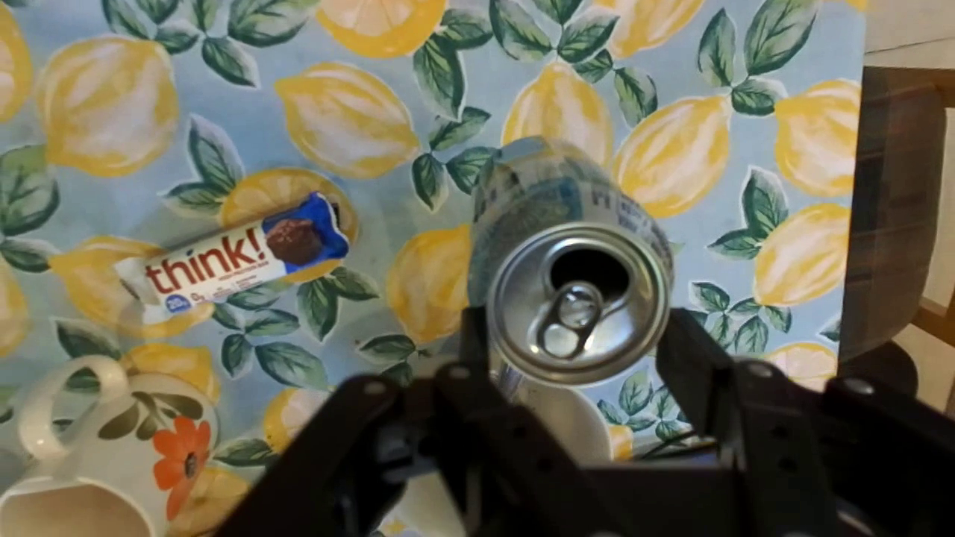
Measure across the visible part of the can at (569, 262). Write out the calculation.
Real size ~ 6.0 cm
Opposite edges: (471, 257), (672, 268)
Apparent size = sqrt((672 - 471)**2 + (268 - 257)**2) = 201 px
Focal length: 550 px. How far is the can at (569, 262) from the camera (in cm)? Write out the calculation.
Depth = focal length * real size / apparent size = 550 * 6.0 / 201 = 16.4 cm
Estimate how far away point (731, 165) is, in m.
0.344
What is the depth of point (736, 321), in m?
0.386
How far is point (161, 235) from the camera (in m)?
0.336
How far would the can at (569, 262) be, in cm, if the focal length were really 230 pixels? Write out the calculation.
Depth = focal length * real size / apparent size = 230 * 6.0 / 201 = 6.9 cm
